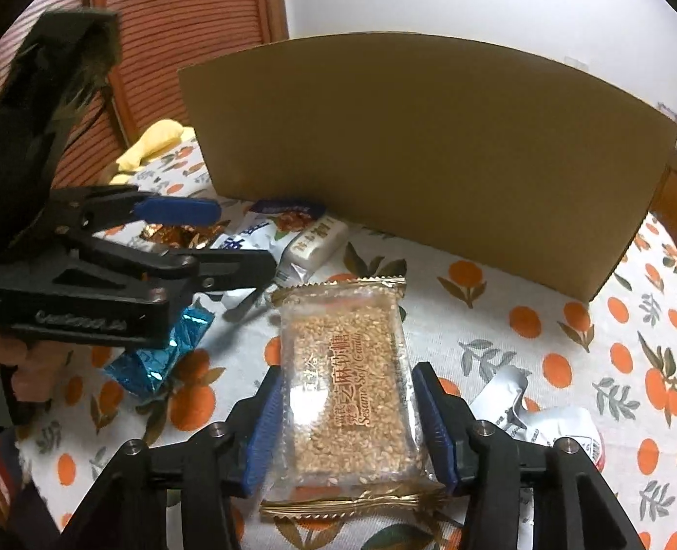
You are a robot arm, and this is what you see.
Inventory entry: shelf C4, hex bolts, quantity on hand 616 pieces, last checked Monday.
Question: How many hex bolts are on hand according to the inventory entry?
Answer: 616 pieces

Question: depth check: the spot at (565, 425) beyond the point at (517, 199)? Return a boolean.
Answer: False

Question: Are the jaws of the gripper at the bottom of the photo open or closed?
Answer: They are open, with one jaw on each side of a packet.

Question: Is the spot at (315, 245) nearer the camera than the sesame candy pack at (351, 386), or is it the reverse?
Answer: The closer one is the sesame candy pack.

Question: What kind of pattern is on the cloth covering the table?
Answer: Orange fruits and leaves

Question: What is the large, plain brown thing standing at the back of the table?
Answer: A piece of cardboard

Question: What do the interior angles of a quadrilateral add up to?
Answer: The interior angles of a quadrilateral add up to 360 degrees.

